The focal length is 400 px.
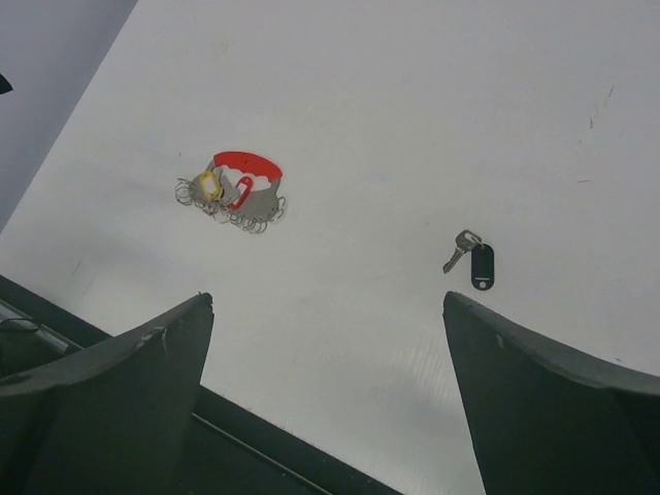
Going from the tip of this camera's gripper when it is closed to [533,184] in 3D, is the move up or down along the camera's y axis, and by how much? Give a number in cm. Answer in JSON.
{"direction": "up", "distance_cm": 8.9}

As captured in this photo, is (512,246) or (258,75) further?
(258,75)

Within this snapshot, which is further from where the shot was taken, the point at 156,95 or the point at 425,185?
the point at 156,95

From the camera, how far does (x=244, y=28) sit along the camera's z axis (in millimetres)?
639

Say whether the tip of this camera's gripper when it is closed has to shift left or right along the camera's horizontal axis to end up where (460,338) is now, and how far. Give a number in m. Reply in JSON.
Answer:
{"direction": "right", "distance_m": 0.044}

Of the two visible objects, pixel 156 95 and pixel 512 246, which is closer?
pixel 512 246

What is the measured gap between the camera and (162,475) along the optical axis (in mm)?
106

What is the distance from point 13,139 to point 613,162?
0.917 m

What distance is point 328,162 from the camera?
507 mm

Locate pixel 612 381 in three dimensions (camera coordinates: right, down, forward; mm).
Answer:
(51, 23, 72)

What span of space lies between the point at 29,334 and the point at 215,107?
1.369 ft

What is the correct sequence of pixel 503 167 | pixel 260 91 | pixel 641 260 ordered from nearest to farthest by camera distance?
pixel 641 260 < pixel 503 167 < pixel 260 91

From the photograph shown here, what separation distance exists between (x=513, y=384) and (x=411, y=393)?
317 mm

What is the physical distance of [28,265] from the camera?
0.629m

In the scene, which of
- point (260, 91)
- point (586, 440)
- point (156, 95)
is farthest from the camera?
point (156, 95)

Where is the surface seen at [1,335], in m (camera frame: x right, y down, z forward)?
(-0.440, 0.110, 0.531)

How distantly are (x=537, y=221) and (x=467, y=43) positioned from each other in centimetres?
25.0

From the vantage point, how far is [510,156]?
1.424ft

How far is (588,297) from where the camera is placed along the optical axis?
36.8cm

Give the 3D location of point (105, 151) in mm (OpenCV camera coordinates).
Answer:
(-370, -167, 655)

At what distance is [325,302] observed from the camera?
0.449 m

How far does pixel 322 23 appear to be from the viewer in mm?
588

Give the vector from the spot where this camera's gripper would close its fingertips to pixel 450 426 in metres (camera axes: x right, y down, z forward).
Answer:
(0.112, 0.143, 0.221)

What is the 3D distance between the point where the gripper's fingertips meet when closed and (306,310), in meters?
0.309

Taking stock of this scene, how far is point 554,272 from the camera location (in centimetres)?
38.4

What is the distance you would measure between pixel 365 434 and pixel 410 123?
13.95 inches

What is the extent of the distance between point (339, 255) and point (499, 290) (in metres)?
0.173
